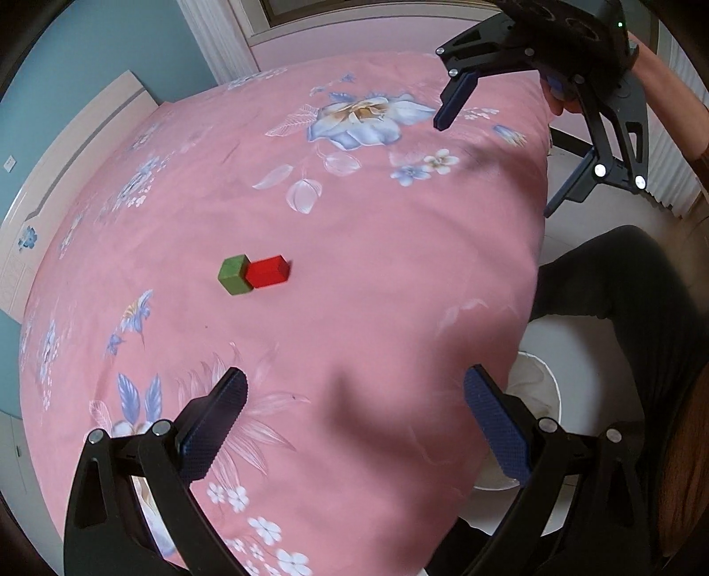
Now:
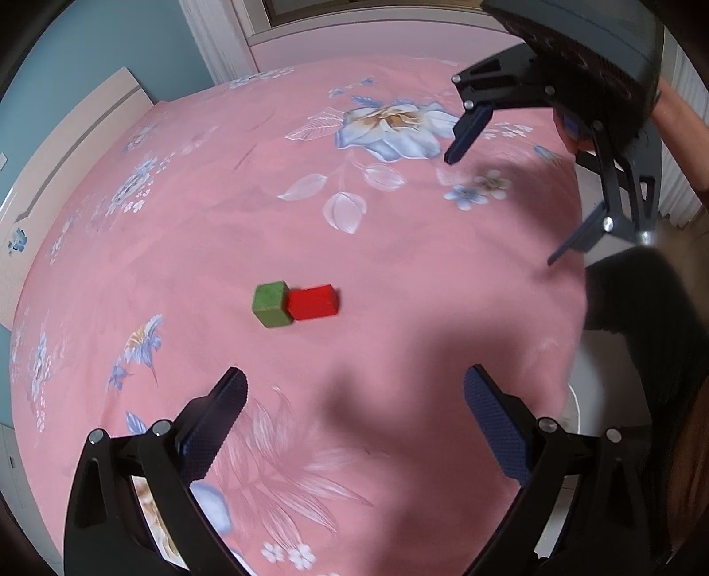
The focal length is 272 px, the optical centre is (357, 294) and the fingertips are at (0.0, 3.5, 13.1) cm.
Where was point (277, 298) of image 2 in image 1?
[237, 268]
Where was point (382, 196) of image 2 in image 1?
[337, 181]
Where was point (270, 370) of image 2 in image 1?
[229, 329]
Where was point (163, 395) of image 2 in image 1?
[149, 357]
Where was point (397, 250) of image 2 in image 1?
[342, 225]
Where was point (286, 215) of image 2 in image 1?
[257, 201]
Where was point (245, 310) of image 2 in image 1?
[214, 280]
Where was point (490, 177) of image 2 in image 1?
[438, 156]
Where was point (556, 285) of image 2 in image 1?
[498, 251]
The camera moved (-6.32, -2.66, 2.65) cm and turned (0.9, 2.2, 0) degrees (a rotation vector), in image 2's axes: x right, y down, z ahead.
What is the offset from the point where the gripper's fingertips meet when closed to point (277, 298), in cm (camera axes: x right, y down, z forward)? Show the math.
Same point in image 1: (237, 268)
Lens distortion: too large to triangulate
Estimated depth ≈ 22.6 cm
Right of the camera ≈ -6.8 cm
Down from the camera ≈ 0.4 cm
Offset = (right, down, depth) - fingertips = (-6.8, 0.4, 22.6) - (0.0, 3.5, 13.1) = (-6.8, -3.1, 9.5) cm
Between the fingers? no
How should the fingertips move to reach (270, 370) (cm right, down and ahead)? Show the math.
Same point in image 1: (229, 329)
Lens distortion: too large to triangulate
Estimated depth ≈ 22.0 cm
Right of the camera ≈ -7.5 cm
Down from the camera ≈ 6.5 cm
Offset = (right, down, depth) - fingertips = (-7.5, 6.5, 22.0) - (0.0, 3.5, 13.1) = (-7.5, 3.0, 8.9) cm
Between the fingers? no
